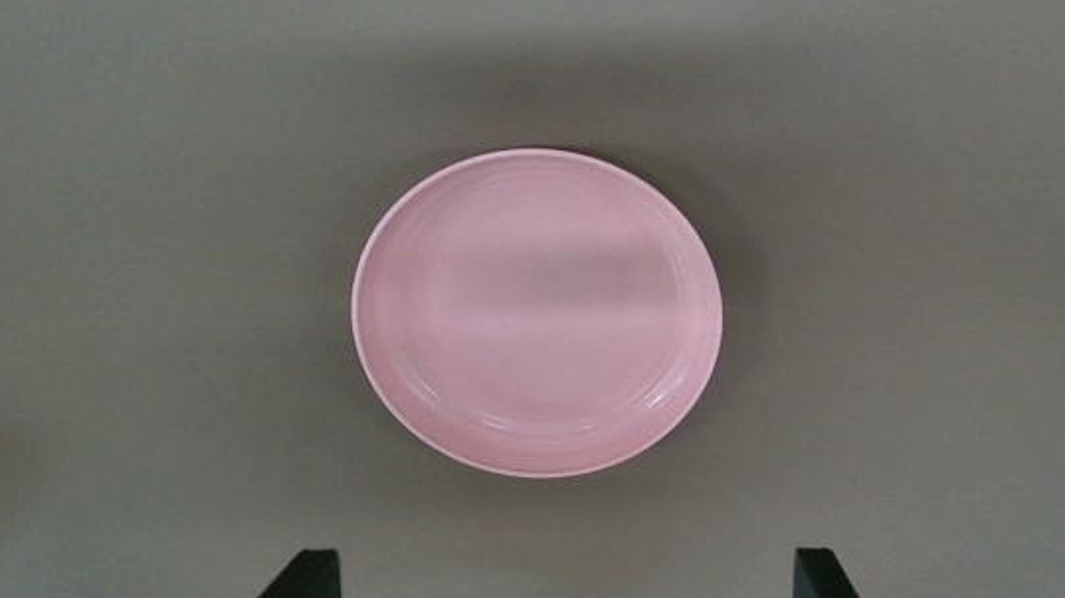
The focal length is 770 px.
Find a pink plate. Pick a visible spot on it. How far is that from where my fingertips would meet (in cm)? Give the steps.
Where the fingertips would meet: pixel (569, 566), depth ≈ 16.4 cm
Pink plate: pixel (539, 298), depth ≈ 42.7 cm
Forward = object depth - fingertip depth = 42.7 - 16.4 = 26.3 cm
Right of the fingertips ≈ -3.3 cm
Down from the fingertips ≈ -5.0 cm
Total distance = √(forward² + right² + down²) = √(26.3² + (-3.3)² + (-5.0)²) = 27.0 cm
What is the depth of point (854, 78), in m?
0.39
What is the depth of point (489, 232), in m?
0.41
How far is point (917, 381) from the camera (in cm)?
46.2
